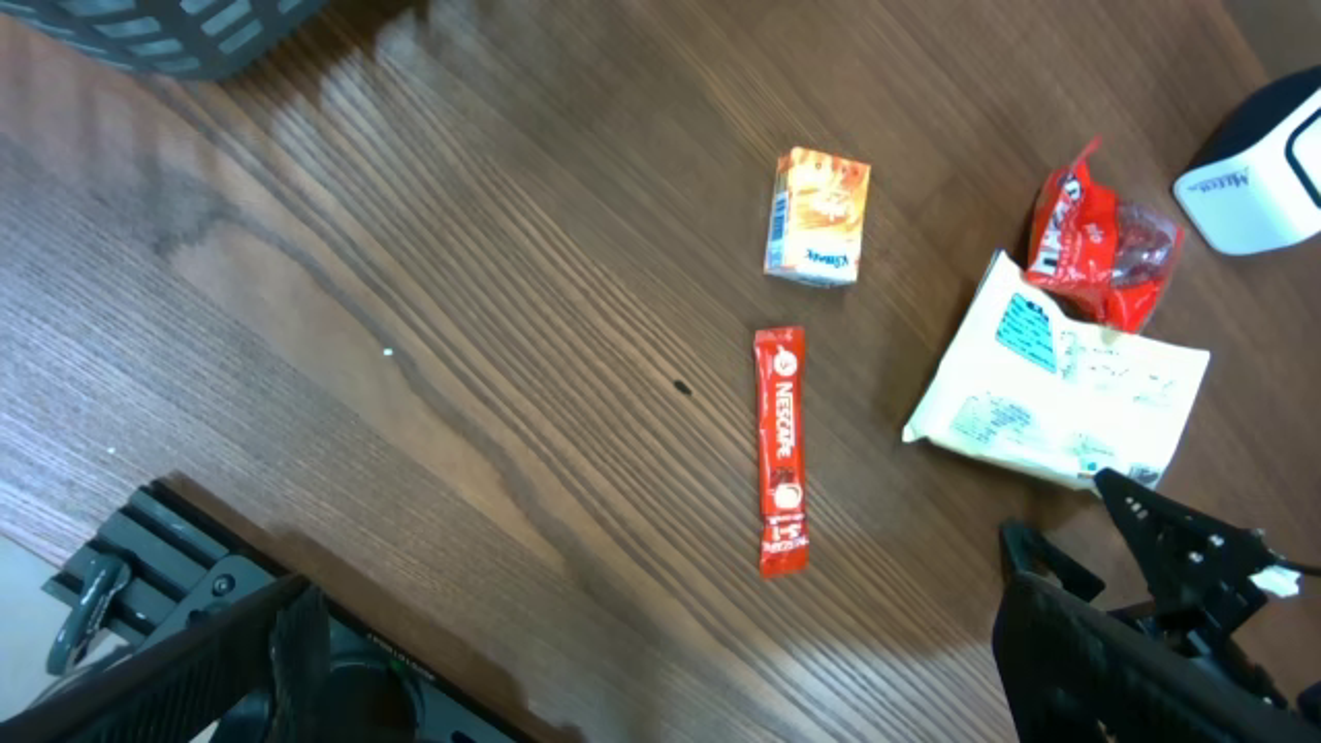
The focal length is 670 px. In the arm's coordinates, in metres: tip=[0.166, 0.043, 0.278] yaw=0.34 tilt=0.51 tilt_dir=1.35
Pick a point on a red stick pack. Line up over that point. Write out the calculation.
Red stick pack: pixel (781, 343)
Going straight down, the gripper lands at: (511, 416)
Error right in the picture ≈ 0.162 m
Error up in the picture ≈ 0.042 m
Picture right, in the arm's axes = (cos(yaw), sin(yaw)) = (cos(0.34), sin(0.34)) = (0.943, 0.333)
Picture up, in the arm's axes = (-sin(yaw), cos(yaw)) = (-0.333, 0.943)
Move = error right × picture right + error up × picture up = 0.162 × (0.943, 0.333) + 0.042 × (-0.333, 0.943) = (0.139, 0.094) m
Goal = tip + move = (0.166, 0.043) + (0.139, 0.094) = (0.305, 0.137) m
Distance to move = √(0.139² + 0.094²) = 0.168 m
Lined up to begin with (within 0.02 m)? 0.168 ≥ 0.02, so no
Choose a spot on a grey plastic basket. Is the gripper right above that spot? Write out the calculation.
Grey plastic basket: pixel (195, 40)
Going straight down, the gripper lands at: (511, 416)
Error right in the picture ≈ -0.131 m
Error up in the picture ≈ 0.163 m
Picture right, in the arm's axes = (cos(yaw), sin(yaw)) = (cos(0.34), sin(0.34)) = (0.943, 0.333)
Picture up, in the arm's axes = (-sin(yaw), cos(yaw)) = (-0.333, 0.943)
Move = error right × picture right + error up × picture up = -0.131 × (0.943, 0.333) + 0.163 × (-0.333, 0.943) = (-0.178, 0.110) m
Goal = tip + move = (0.166, 0.043) + (-0.178, 0.110) = (-0.012, 0.153) m
Distance to move = √((-0.178)² + 0.110²) = 0.209 m
Lined up (within 0.02 m)? 0.209 ≥ 0.02, so no
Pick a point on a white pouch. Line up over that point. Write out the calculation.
White pouch: pixel (1057, 401)
Going straight down, the gripper lands at: (511, 416)
Error right in the picture ≈ 0.352 m
Error up in the picture ≈ 0.006 m
Picture right, in the arm's axes = (cos(yaw), sin(yaw)) = (cos(0.34), sin(0.34)) = (0.943, 0.333)
Picture up, in the arm's axes = (-sin(yaw), cos(yaw)) = (-0.333, 0.943)
Move = error right × picture right + error up × picture up = 0.352 × (0.943, 0.333) + 0.006 × (-0.333, 0.943) = (0.330, 0.123) m
Goal = tip + move = (0.166, 0.043) + (0.330, 0.123) = (0.496, 0.166) m
Distance to move = √(0.330² + 0.123²) = 0.352 m
Lined up to begin with (within 0.02 m)? 0.352 ≥ 0.02, so no
